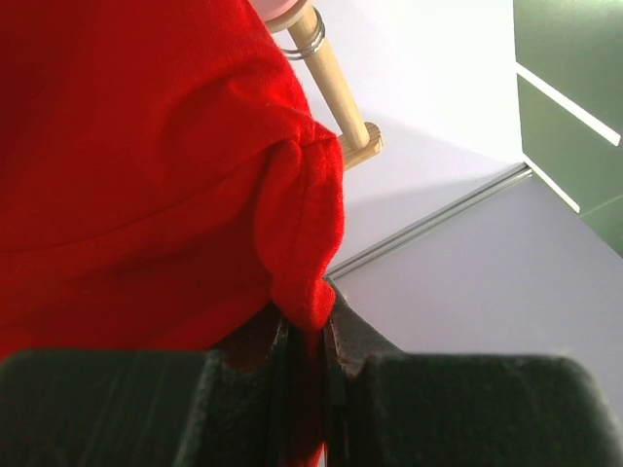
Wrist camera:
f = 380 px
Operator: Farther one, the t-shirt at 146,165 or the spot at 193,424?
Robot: t-shirt at 146,165
